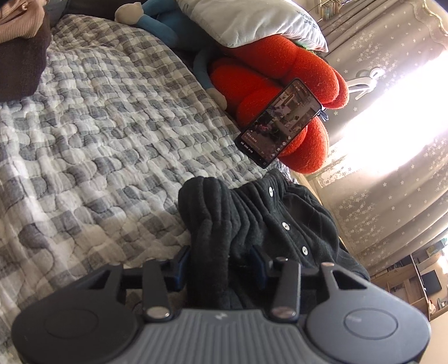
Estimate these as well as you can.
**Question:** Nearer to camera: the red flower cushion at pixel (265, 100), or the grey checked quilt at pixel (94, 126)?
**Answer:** grey checked quilt

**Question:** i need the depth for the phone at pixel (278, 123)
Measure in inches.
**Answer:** 13.8

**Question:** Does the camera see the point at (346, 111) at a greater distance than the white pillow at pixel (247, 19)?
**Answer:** Yep.

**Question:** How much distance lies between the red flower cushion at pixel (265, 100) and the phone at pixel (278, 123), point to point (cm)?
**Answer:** 5.6

